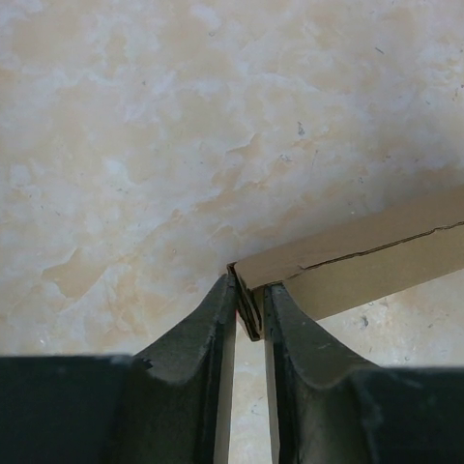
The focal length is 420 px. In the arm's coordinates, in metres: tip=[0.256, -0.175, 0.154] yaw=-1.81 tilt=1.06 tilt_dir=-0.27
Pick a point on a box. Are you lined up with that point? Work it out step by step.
Box: at (460, 226)
Spot straight below the gripper: (249, 286)
Offset right in the picture ≈ 0.079 m
Offset up in the picture ≈ 0.022 m
Picture right, in the arm's axes = (cos(yaw), sin(yaw)) = (cos(-1.81), sin(-1.81)) = (-0.237, -0.972)
Picture up, in the arm's axes = (-sin(yaw), cos(yaw)) = (0.972, -0.237)
Move = offset right × picture right + offset up × picture up = 0.079 × (-0.237, -0.972) + 0.022 × (0.972, -0.237) = (0.003, -0.082) m
New position = tip + move = (0.256, -0.175) + (0.003, -0.082) = (0.259, -0.257) m
Length of the move = √(0.003² + (-0.082)²) = 0.082 m
Lined up (within 0.02 m)? 0.082 ≥ 0.02, so no
